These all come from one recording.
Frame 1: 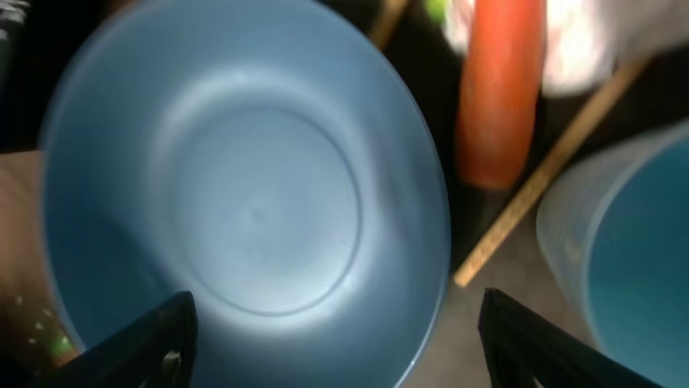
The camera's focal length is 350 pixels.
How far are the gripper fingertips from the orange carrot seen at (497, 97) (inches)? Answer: 3.9 inches.
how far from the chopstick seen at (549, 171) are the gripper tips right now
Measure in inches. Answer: 4.4 inches.
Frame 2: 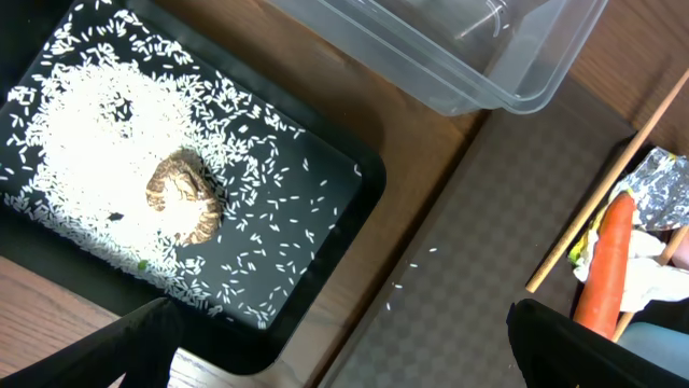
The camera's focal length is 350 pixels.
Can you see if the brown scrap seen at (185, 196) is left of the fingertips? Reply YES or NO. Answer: YES.
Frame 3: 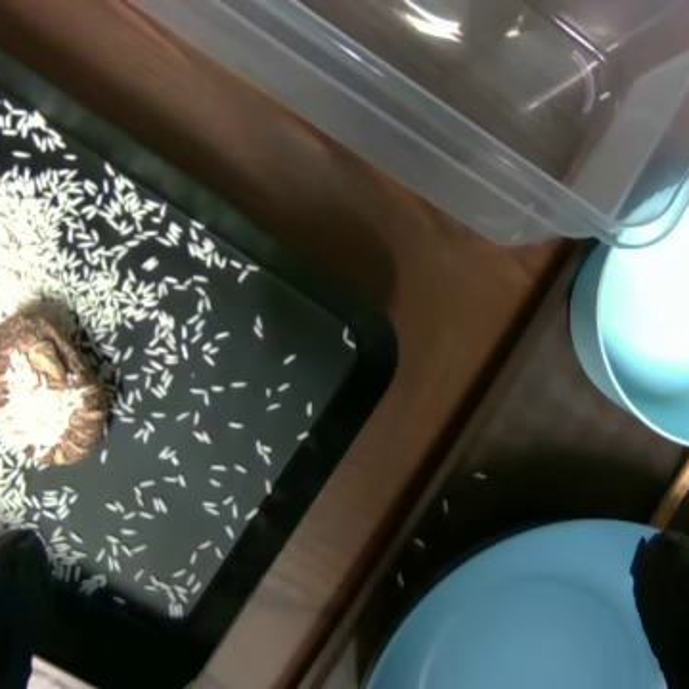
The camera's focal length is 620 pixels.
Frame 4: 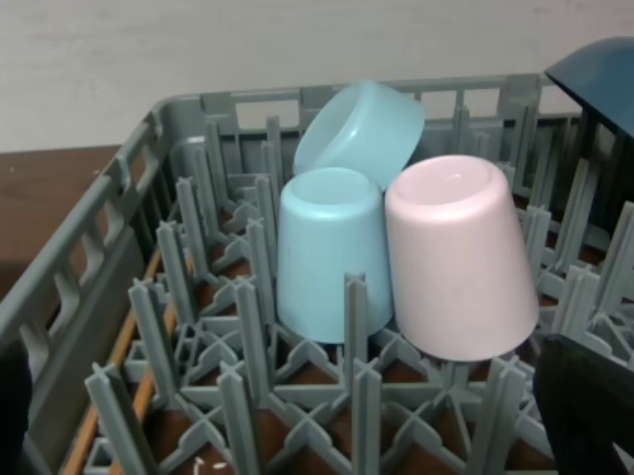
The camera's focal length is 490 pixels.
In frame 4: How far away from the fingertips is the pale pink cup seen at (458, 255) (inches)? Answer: 5.7 inches.
